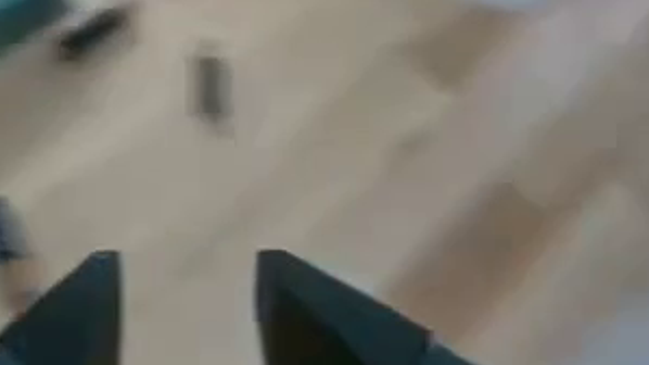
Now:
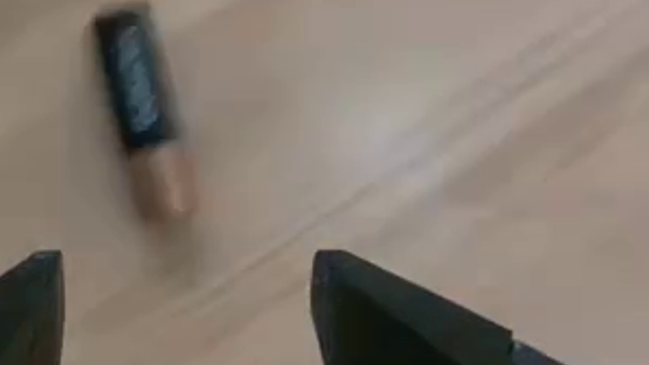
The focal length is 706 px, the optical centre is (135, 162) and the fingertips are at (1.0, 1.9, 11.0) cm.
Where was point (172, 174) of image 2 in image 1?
[27, 272]
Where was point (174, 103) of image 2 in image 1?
[27, 241]
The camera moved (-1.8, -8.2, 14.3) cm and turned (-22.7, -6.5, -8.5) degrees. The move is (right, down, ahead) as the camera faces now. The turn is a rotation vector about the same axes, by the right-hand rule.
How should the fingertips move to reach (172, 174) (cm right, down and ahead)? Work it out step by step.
Match in image 1: (27, 272)
Lens distortion: small
With the camera's turn undone = (27, 272) rotated by (22.7, 6.5, 8.5) degrees = (113, -22)
Shift in y = -22 - 174 = -196 px
Pixels from centre = -22 - 162 = -184 px
Depth = (focal length · move down - pixels from centre · move ahead) / shift = (706 · (-8.2) - (-184) · 14.3) / (-196) = (-5789.2 - (-2631.2)) / (-196) = -3158 / (-196) = 16.1 cm
Right of the camera = (x - centre x) · depth / focal length = (172 - 135) · 16.1 / 706 = 0.8 cm
Down from the camera = (y - centre y) · depth / focal length = (174 - 162) · 16.1 / 706 = 0.3 cm
Offset = (right, down, depth) - fingertips = (0.8, 0.3, 16.1) - (1.0, 1.9, 11.0) = (-0.2, -1.6, 5.1) cm
Is that point where the fingertips would close? no
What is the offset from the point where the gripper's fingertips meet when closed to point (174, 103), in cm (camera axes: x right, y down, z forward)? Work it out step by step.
Match in image 1: (27, 241)
Lens distortion: small
With the camera's turn undone = (27, 241) rotated by (22.7, 6.5, 8.5) degrees = (117, -55)
Shift in y = -55 - 103 = -158 px
Pixels from centre = -55 - 162 = -217 px
Depth = (focal length · move down - pixels from centre · move ahead) / shift = (706 · (-8.2) - (-217) · 14.3) / (-158) = (-5789.2 - (-3103.1)) / (-158) = -2686.1 / (-158) = 17.0 cm
Right of the camera = (x - centre x) · depth / focal length = (174 - 135) · 17.0 / 706 = 0.9 cm
Down from the camera = (y - centre y) · depth / focal length = (103 - 162) · 17.0 / 706 = -1.4 cm
Offset = (right, down, depth) - fingertips = (0.9, -1.4, 17.0) - (1.0, 1.9, 11.0) = (-0.1, -3.3, 6.0) cm
Is that point where the fingertips would close? no
